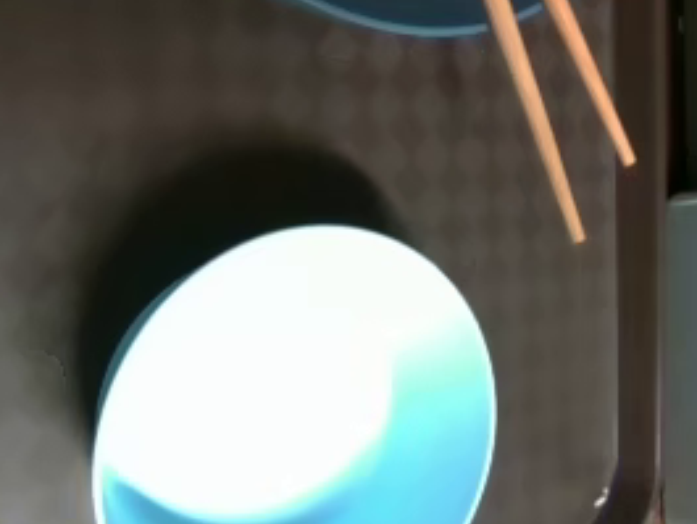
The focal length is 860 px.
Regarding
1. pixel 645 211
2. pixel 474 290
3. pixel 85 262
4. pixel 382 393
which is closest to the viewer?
pixel 85 262

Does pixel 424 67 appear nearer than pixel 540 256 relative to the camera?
Yes

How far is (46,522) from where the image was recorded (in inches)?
9.71

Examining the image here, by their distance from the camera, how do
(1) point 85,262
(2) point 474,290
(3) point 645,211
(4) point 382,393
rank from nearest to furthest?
1. (1) point 85,262
2. (4) point 382,393
3. (2) point 474,290
4. (3) point 645,211

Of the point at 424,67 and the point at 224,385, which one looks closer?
the point at 224,385

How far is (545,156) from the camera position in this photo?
0.793ft

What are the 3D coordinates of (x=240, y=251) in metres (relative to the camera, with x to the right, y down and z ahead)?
(-0.026, -0.002, 0.215)

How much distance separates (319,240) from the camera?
23.3 cm

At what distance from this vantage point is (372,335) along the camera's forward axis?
0.279 metres

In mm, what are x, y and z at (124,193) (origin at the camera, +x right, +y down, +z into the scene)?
(-62, -19, 251)

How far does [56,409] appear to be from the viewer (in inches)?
9.68

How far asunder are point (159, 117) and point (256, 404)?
0.299ft

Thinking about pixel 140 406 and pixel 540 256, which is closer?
pixel 140 406

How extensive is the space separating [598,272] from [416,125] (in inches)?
4.13

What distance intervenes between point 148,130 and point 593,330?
0.636ft

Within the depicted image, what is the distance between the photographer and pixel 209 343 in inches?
10.20

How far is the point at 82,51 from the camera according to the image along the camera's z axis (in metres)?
0.243

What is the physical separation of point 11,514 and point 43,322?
5.3 cm

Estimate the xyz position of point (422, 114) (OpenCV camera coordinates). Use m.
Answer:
(0.026, -0.051, 0.298)

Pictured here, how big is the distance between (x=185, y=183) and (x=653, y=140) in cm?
18.8

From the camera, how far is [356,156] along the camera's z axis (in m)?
0.286

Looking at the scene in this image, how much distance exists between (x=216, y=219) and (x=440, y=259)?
84 millimetres

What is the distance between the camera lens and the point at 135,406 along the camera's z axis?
0.822ft
